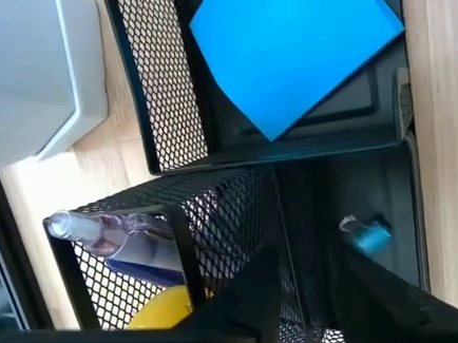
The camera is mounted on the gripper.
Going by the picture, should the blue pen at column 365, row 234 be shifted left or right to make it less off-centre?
left
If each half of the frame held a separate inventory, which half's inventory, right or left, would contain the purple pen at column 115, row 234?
left
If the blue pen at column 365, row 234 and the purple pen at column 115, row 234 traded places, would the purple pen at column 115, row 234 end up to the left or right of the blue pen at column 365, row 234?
right
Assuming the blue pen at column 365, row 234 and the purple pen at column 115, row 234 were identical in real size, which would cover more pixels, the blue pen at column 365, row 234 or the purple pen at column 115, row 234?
the purple pen
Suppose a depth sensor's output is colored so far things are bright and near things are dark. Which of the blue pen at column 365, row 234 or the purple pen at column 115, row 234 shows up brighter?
the blue pen
